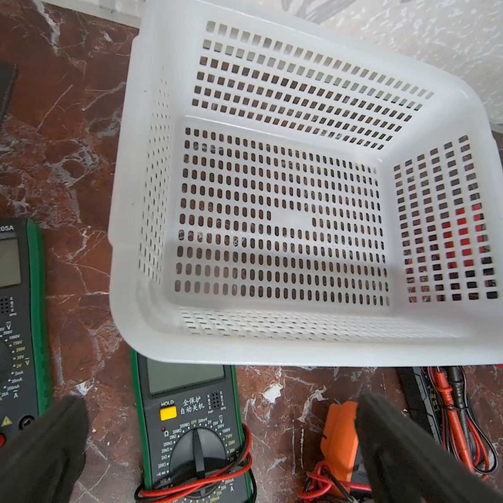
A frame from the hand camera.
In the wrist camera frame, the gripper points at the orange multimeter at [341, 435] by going down.
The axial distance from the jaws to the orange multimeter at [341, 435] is 3.4 in.
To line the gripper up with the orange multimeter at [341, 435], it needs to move 4.1 in right.
